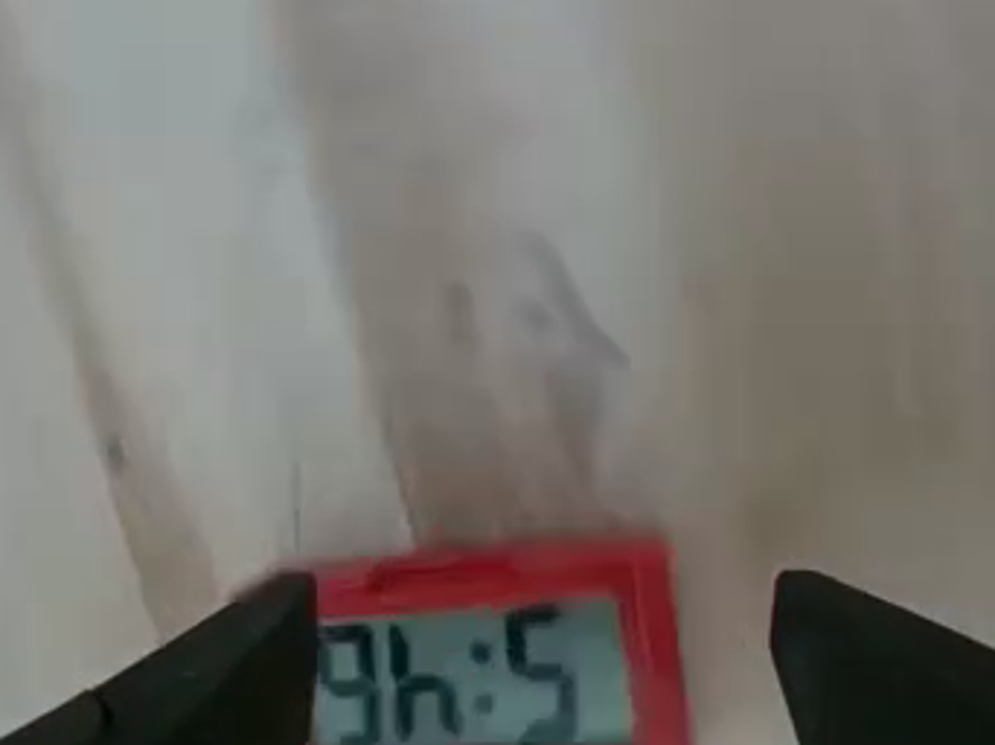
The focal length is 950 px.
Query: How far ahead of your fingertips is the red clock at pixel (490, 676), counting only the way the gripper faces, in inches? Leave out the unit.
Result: 0.8
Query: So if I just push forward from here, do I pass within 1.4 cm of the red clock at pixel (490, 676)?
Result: no
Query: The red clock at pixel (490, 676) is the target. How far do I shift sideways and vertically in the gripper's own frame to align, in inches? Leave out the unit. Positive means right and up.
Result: [-0.2, -1.0]
